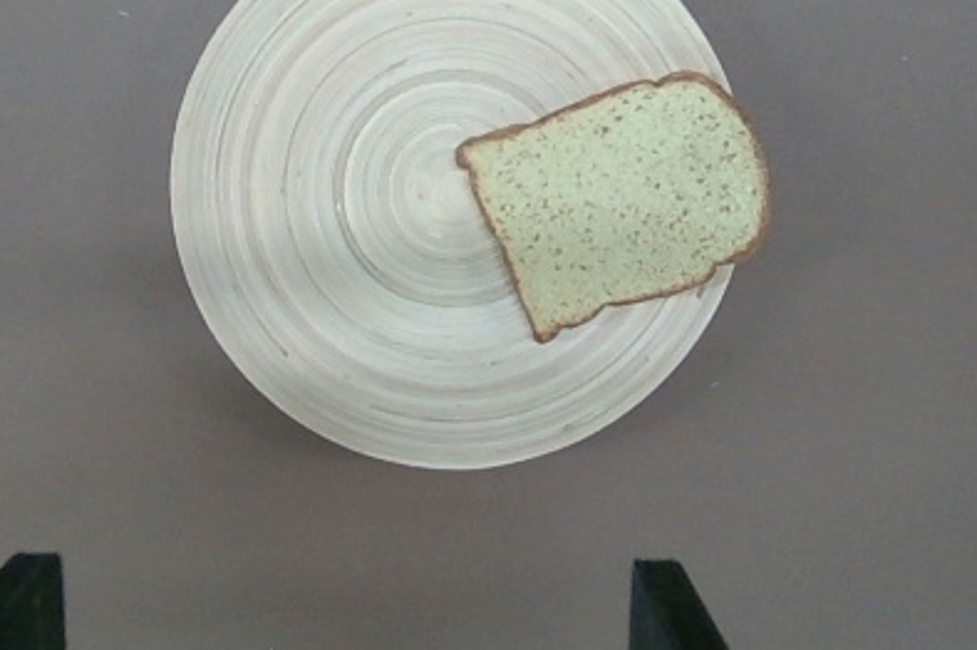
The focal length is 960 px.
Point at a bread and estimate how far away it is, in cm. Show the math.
Pixel: (616, 202)
Edges: (500, 243), (759, 149)
Size in the image = √((759 - 500)² + (243 - 149)²) = 276 px
Actual size ≈ 13.9 cm
Depth = focal length × actual size / size in the image = 960 × 13.9 / 276 = 48.3 cm
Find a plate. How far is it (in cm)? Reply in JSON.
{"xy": [440, 23], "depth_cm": 50.3}
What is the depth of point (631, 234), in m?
0.495
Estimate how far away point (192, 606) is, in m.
0.579
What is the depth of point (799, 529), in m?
0.570
